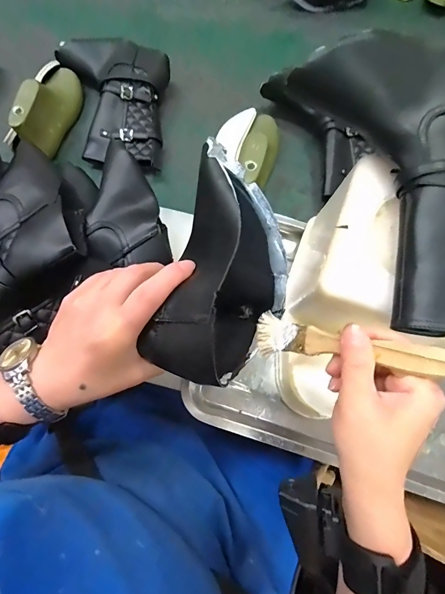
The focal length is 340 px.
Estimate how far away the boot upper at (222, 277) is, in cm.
24.7
